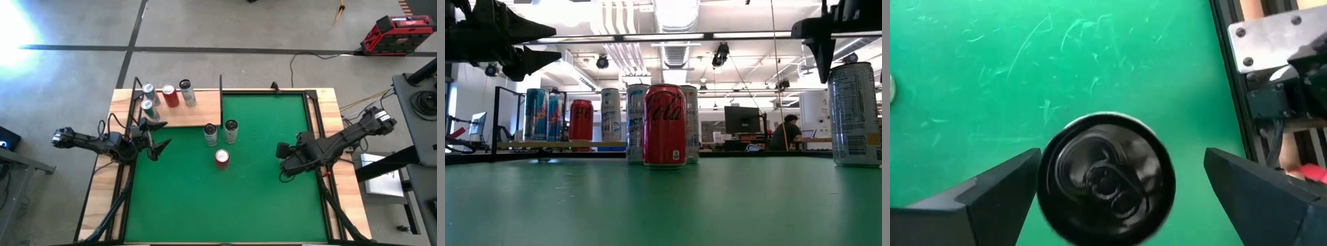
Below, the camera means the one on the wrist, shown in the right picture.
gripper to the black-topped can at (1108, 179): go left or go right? left
